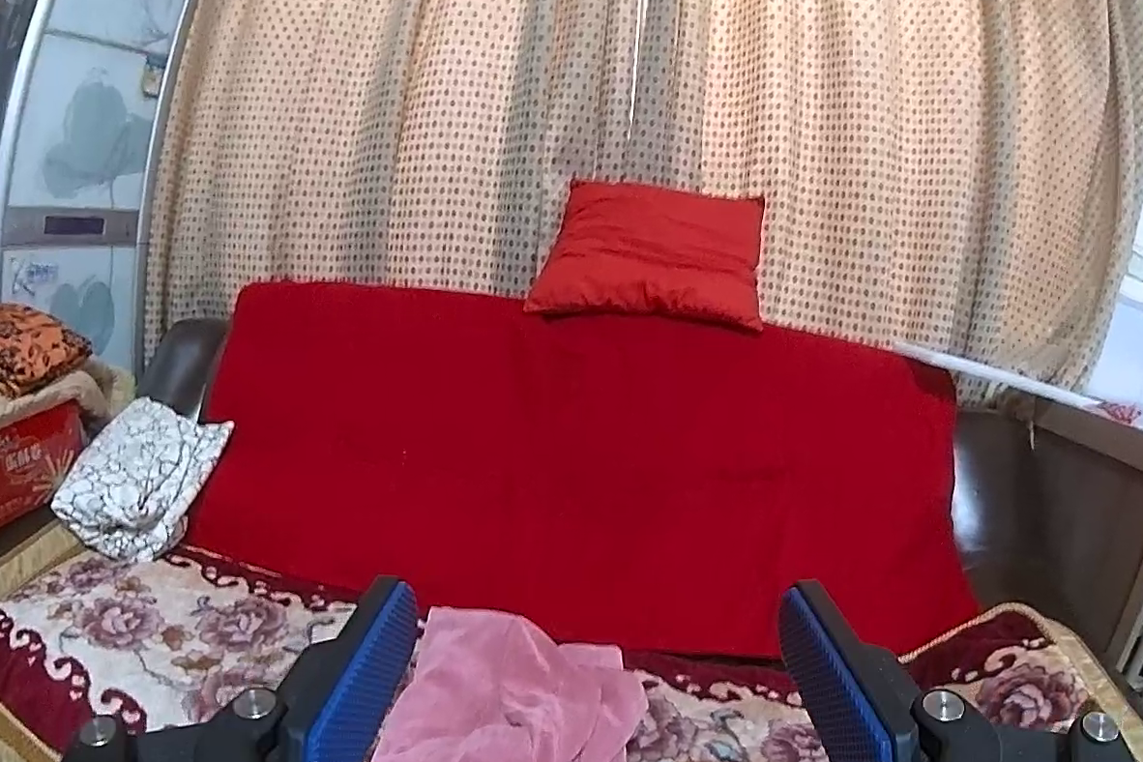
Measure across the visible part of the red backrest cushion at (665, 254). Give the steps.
True size ≈ 39.2 cm
Opposite edges: (554, 245), (757, 262)
Size in the image = √((757 - 554)² + (262 - 245)²) = 204 px
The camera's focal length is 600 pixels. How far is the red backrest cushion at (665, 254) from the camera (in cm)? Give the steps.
Depth = focal length · true size / size in the image = 600 · 39.2 / 204 = 115.3 cm
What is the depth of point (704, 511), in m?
0.872
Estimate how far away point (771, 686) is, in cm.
70.7
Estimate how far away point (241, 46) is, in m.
1.082
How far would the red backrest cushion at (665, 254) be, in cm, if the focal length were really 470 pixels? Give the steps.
Depth = focal length · true size / size in the image = 470 · 39.2 / 204 = 90.3 cm
